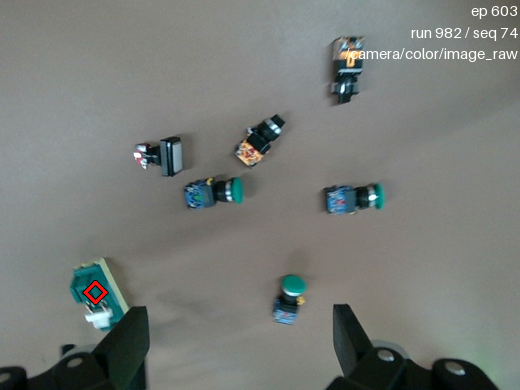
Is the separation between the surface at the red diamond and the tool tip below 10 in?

no

